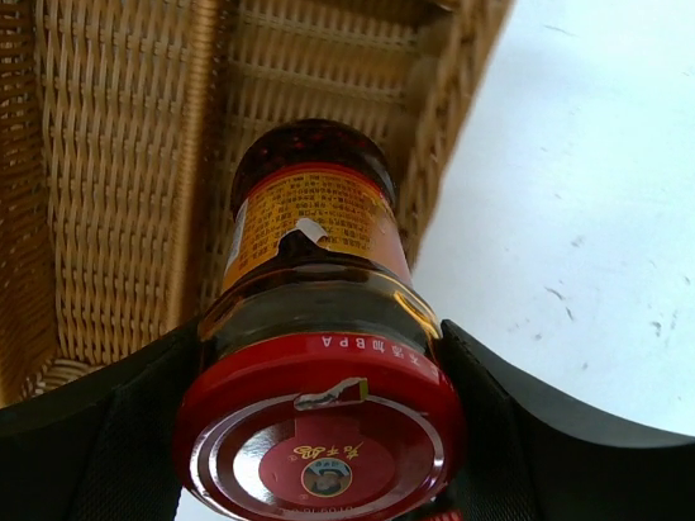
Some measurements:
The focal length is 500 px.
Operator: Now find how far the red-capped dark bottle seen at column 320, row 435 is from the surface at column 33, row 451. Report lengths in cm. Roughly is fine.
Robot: 5 centimeters
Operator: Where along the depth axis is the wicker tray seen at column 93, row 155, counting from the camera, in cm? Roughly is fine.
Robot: It's roughly 25 centimeters from the lens.
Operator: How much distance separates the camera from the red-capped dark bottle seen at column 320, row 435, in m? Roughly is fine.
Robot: That's 0.10 meters.
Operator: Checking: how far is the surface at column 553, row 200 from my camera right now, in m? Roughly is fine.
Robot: Roughly 0.29 meters from the viewpoint.
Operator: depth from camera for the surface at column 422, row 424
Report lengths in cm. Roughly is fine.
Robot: 10 centimeters or so.
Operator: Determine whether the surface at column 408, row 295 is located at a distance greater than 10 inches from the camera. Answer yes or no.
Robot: No.
